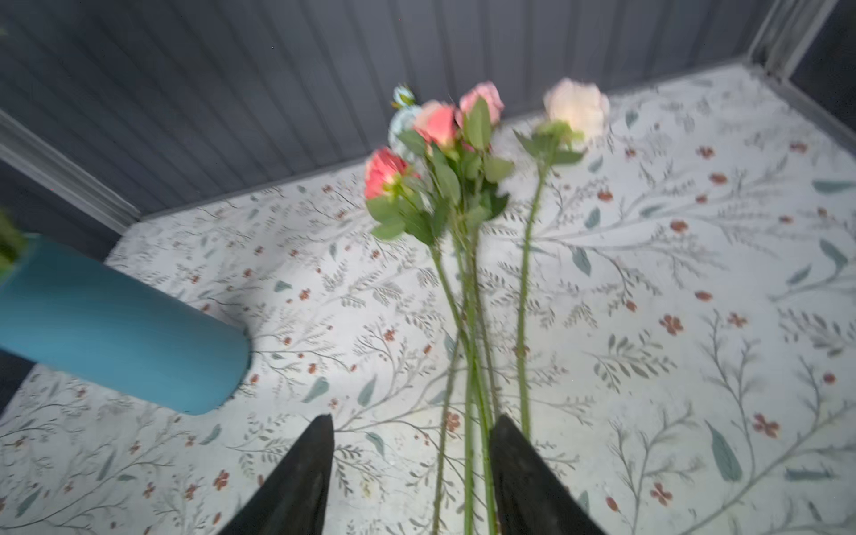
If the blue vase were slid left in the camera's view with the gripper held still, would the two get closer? no
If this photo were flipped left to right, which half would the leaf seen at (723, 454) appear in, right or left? left
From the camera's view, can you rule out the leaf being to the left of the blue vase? yes
